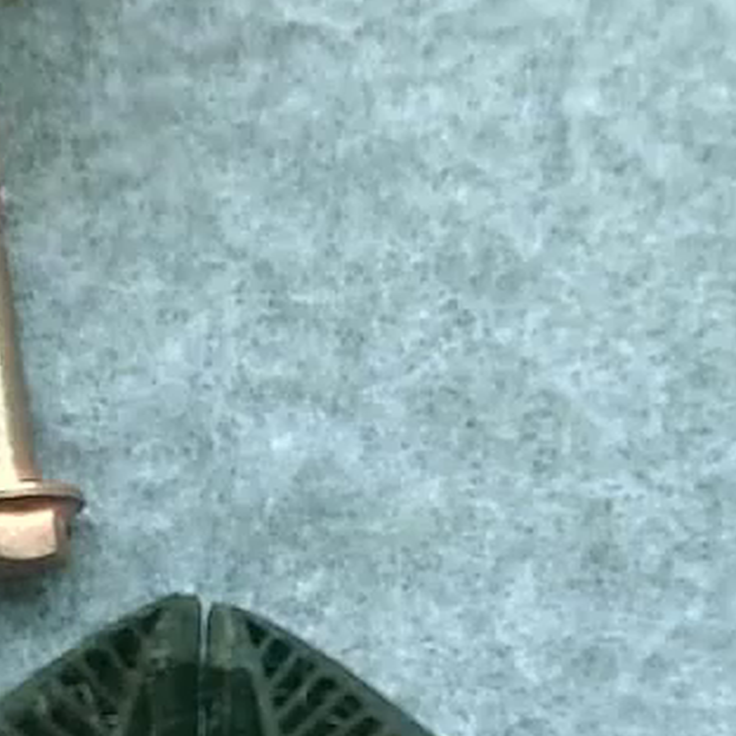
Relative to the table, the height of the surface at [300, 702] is 3.1 centimetres.
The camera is 14.1 centimetres above the table.
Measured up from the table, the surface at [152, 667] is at 2.9 centimetres.
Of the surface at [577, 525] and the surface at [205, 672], the surface at [577, 525] is lower.
